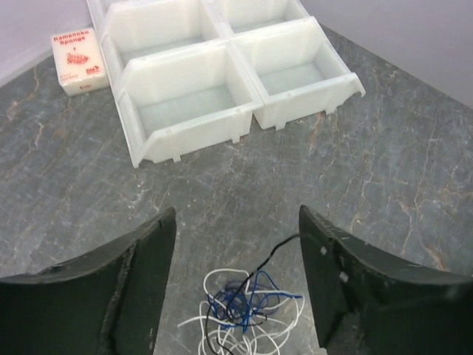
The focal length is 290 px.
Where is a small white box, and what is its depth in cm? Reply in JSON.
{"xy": [81, 69], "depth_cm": 43.8}
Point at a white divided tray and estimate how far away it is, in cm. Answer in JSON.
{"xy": [196, 66], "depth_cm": 41.5}
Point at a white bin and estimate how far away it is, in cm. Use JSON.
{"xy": [301, 78], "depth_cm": 49.0}
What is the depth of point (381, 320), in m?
0.064
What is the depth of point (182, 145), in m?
0.386
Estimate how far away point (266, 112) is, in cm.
39.8
